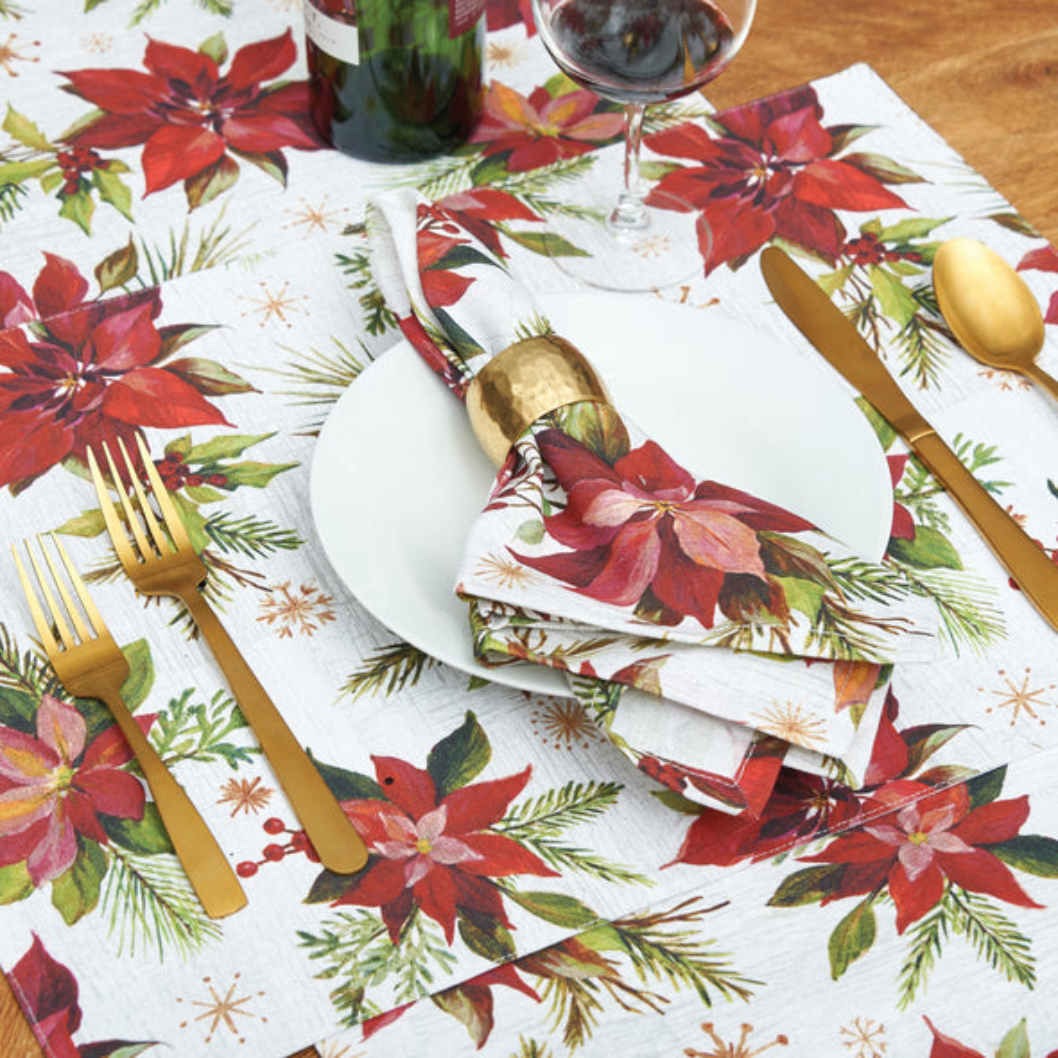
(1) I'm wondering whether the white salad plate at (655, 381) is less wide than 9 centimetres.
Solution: nope
